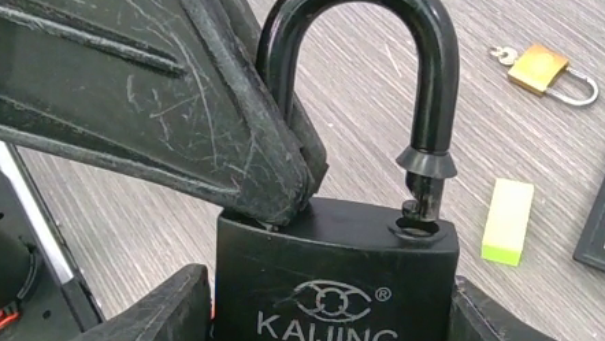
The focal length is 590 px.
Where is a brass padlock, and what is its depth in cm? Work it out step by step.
Location: (534, 66)
Endpoints: (494, 47), (596, 98)
Size in pixels = √((596 − 494)² + (98 − 47)²) = 114 px
Physical size ≈ 8.7 cm
Depth = focal length × physical size ÷ size in pixels = 590 × 8.7 ÷ 114 = 45.0 cm
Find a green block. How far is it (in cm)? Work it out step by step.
Location: (507, 225)
Endpoints: (499, 261), (515, 181)
Size in pixels = √((515 − 499)² + (261 − 181)²) = 82 px
Physical size ≈ 5.5 cm
Depth = focal length × physical size ÷ size in pixels = 590 × 5.5 ÷ 82 = 39.6 cm
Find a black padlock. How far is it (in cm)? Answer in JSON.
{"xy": [333, 282], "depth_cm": 12.5}
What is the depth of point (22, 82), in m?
0.12
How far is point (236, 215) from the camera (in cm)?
12.9
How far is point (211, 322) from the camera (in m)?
0.14
